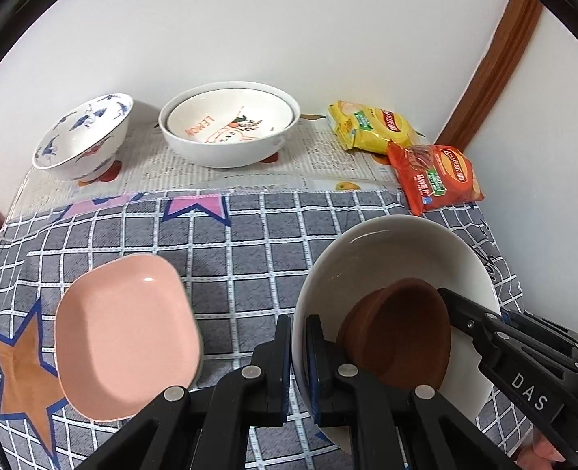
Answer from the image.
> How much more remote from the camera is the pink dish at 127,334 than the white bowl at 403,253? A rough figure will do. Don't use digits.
five centimetres
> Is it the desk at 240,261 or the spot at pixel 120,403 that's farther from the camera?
the desk at 240,261
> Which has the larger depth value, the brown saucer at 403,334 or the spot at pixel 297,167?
the spot at pixel 297,167
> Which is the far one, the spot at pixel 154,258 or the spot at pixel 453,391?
the spot at pixel 154,258
